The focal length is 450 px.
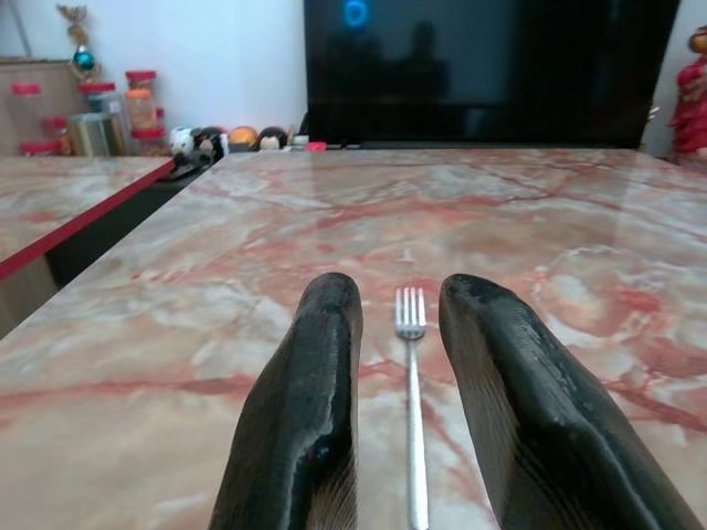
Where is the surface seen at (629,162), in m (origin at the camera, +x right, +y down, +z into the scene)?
(0.522, -0.190, 0.836)

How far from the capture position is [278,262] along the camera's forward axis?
44.3cm

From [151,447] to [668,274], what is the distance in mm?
445

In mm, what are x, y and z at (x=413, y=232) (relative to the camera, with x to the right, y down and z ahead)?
(69, -35, 509)

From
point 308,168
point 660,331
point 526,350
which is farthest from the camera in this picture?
point 308,168

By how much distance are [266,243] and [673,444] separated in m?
0.383

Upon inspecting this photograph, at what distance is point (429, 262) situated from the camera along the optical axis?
437 millimetres

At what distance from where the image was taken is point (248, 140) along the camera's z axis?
56.96 inches

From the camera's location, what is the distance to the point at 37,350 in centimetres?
32.3

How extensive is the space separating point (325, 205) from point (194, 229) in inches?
6.69

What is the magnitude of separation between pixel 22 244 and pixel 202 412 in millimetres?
394

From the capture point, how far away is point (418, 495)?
210 millimetres

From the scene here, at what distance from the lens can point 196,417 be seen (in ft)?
0.852

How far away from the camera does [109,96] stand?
1.369 meters

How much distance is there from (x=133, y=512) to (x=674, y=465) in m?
0.268

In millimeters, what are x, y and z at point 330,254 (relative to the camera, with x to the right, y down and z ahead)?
(-23, -9, 457)

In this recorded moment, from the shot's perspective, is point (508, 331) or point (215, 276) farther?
point (215, 276)

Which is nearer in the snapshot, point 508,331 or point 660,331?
point 508,331

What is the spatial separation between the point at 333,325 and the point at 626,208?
0.631m

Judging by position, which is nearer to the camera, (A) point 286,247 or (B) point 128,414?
(B) point 128,414

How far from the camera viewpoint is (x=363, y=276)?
16.27 inches

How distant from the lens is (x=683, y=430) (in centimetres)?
24.7

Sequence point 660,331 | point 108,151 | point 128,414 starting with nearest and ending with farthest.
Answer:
1. point 128,414
2. point 660,331
3. point 108,151
